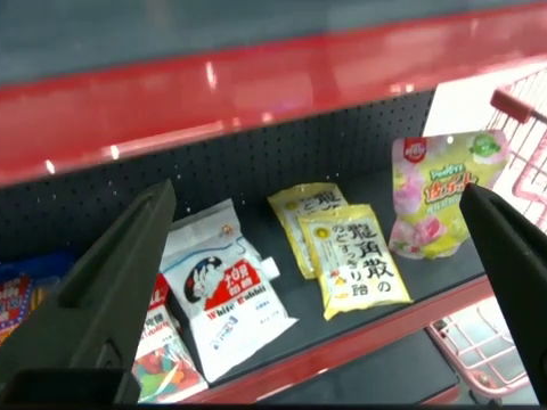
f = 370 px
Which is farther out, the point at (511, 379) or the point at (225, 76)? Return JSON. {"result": "point at (511, 379)"}
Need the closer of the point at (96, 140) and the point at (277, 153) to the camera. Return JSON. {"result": "point at (96, 140)"}
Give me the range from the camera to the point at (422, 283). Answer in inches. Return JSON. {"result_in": 22.3}
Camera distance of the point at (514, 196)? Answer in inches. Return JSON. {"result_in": 34.2}
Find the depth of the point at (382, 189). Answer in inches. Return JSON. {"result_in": 27.9}
